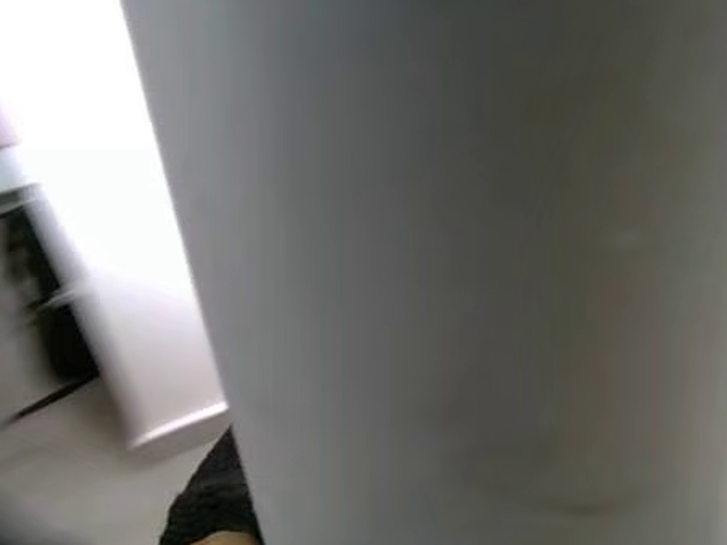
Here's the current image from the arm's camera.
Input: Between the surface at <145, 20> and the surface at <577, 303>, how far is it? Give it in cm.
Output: About 3.8 cm, straight-line.
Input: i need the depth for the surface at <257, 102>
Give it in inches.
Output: 1.7 in, roughly.
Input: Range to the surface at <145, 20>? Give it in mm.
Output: That's 49 mm.
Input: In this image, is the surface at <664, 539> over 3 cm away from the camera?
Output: yes
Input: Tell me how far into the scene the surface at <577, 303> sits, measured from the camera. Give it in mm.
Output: Roughly 44 mm.
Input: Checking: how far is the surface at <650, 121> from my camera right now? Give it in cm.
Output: 4.0 cm.
